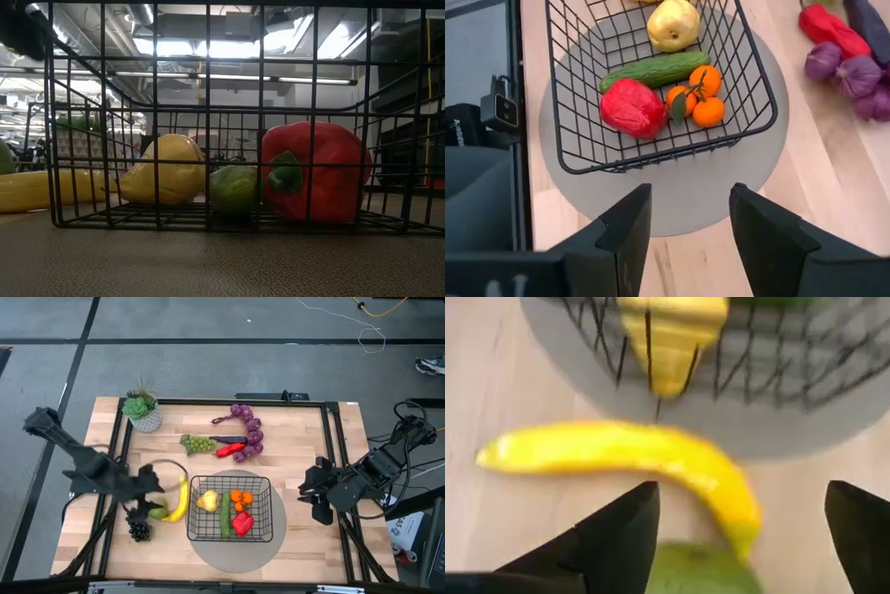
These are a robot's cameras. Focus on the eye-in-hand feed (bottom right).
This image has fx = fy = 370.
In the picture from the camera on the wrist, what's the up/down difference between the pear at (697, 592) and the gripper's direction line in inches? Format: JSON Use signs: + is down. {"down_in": 3.6}
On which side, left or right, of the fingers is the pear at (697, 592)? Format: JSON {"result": "left"}
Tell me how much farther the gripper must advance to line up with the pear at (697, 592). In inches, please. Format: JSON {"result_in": 2.3}
